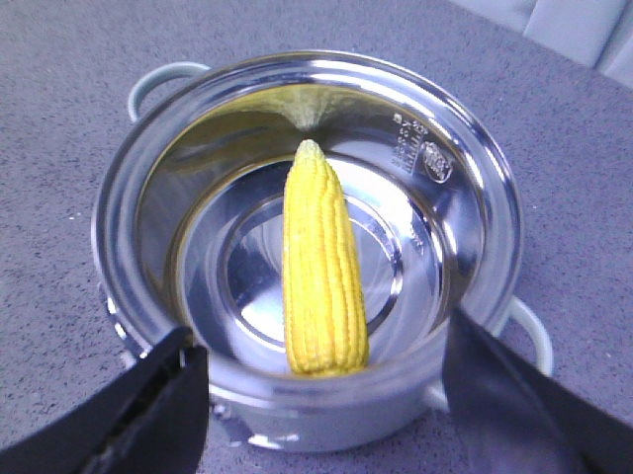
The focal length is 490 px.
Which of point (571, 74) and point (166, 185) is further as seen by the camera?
point (571, 74)

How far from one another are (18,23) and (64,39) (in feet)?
0.212

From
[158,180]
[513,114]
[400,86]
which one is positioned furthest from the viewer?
[513,114]

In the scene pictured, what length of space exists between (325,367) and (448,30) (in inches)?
17.40

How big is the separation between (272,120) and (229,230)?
90mm

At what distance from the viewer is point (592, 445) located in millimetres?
65

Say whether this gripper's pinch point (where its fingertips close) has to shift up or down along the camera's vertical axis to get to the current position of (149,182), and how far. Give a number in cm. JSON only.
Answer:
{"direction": "up", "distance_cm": 5.8}

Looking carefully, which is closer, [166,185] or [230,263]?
[166,185]

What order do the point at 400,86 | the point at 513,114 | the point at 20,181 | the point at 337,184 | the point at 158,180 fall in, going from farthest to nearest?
the point at 513,114
the point at 20,181
the point at 337,184
the point at 400,86
the point at 158,180

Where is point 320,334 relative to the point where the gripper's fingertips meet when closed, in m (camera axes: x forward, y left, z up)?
(0.154, -0.001, -0.029)

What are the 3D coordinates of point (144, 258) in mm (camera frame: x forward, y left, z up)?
(276, 95, -19)

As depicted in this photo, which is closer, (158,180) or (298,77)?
(158,180)

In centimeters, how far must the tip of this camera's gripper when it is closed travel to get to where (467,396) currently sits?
3.3

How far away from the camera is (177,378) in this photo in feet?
0.315

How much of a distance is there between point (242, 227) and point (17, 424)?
206 mm

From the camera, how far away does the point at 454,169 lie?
0.312m

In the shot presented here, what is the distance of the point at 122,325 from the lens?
0.781ft

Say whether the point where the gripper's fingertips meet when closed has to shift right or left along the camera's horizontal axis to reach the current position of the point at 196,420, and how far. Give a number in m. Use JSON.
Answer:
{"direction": "left", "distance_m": 0.029}

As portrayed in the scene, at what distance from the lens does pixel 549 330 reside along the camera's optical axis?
0.379 m

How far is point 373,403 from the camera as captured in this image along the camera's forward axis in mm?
218

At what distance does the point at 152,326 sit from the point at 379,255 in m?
0.184

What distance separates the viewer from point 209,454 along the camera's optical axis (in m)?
0.330

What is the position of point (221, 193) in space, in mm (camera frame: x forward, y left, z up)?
(367, 70, 25)

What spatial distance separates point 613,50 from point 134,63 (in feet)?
1.632

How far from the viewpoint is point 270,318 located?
35.9 cm

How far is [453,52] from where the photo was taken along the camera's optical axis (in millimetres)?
536

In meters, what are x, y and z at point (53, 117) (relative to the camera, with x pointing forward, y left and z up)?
(0.482, 0.255, 0.107)
